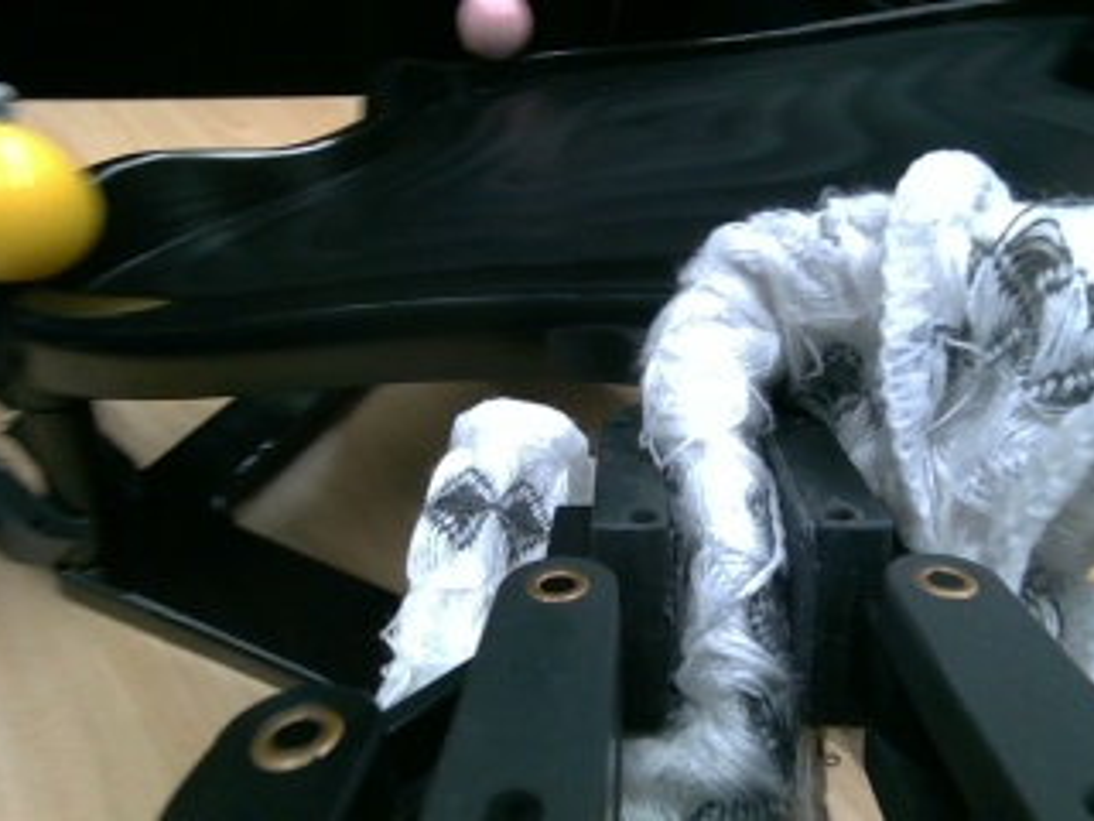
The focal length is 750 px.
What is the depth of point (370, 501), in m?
0.284
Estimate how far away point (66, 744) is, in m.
0.197
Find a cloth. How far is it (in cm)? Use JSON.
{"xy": [1078, 367], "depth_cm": 8.3}
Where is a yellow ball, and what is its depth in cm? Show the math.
Position in the image: (11, 196)
Opposite edges: (13, 124), (13, 278)
Size in the image = 278 − 124 = 154 px
Physical size ≈ 3.2 cm
Depth = focal length × physical size ÷ size in the image = 750 × 3.2 ÷ 154 = 15.6 cm
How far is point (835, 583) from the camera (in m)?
0.074
